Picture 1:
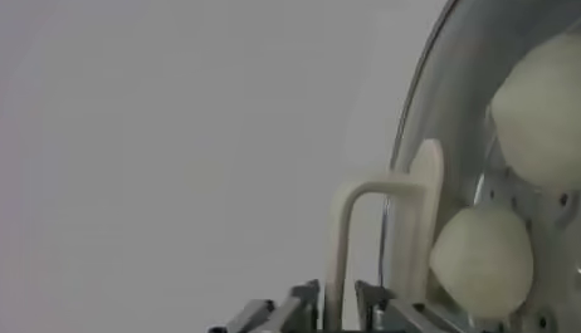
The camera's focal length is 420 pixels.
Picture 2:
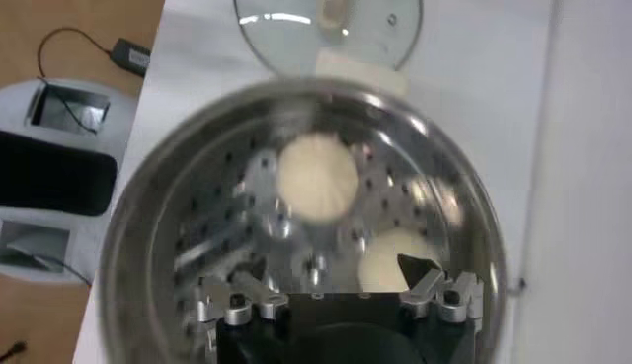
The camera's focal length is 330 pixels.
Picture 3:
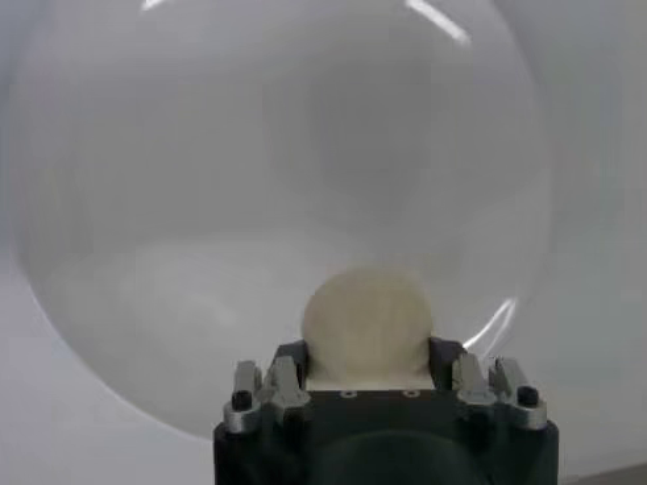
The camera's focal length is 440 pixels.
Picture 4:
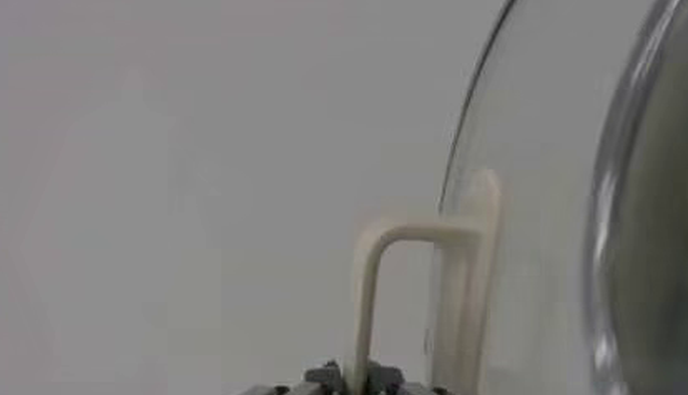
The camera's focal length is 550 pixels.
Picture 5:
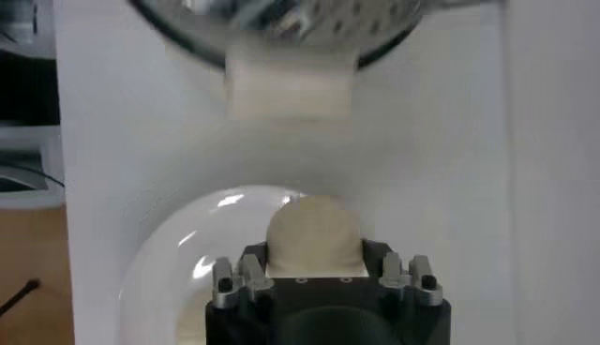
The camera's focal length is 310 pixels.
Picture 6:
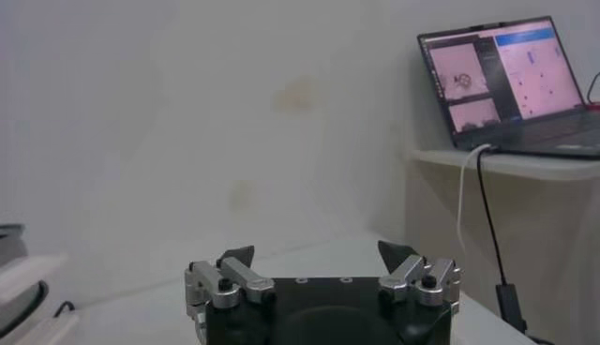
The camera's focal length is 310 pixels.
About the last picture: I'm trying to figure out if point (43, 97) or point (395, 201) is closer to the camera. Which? point (43, 97)
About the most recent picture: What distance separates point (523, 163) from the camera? 17.0 inches
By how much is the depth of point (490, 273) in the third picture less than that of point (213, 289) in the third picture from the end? 8.4 inches
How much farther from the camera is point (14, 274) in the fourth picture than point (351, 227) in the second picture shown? 7.2 inches
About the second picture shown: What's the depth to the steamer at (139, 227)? 10.1 inches
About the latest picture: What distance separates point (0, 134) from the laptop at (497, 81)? 38.1 inches
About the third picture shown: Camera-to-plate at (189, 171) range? 10.4 inches
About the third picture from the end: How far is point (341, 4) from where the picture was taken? 18.9 inches
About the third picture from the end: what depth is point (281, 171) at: 19.4 inches
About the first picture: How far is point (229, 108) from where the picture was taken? 19.6 inches
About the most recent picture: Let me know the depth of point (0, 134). 21.0 inches
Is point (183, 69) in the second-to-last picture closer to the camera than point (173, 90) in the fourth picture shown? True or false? true
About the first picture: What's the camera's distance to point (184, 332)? 20.2 inches
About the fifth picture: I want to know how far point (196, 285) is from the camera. 14.7 inches
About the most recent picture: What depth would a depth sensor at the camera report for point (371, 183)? 27.8 inches
